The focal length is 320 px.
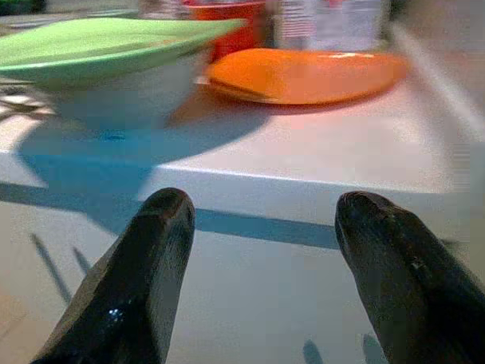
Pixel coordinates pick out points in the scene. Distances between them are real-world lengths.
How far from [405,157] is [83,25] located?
0.310 meters

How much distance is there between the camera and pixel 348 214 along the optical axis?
0.312 feet

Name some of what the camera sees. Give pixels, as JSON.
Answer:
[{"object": "orange plate", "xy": [303, 72]}]

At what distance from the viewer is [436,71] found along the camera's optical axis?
24.9 cm

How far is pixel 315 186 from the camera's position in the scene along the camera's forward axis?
18.6cm

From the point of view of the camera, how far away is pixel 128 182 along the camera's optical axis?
233 mm

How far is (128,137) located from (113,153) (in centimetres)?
2.4

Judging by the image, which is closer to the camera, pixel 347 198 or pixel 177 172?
pixel 347 198

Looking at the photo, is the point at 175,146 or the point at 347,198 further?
the point at 175,146

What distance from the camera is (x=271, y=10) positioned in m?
0.453

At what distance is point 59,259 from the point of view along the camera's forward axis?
0.362m

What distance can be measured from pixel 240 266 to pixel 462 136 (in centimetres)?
18.0

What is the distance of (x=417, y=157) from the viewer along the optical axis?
7.79 inches

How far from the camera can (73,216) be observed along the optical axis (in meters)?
0.302

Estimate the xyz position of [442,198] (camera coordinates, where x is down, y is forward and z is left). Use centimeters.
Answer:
(0.8, 16.6, -10.3)

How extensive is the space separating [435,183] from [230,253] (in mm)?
155

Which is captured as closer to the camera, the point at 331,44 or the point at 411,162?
the point at 411,162

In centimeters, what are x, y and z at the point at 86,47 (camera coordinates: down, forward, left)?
(-12.2, 28.6, 14.0)
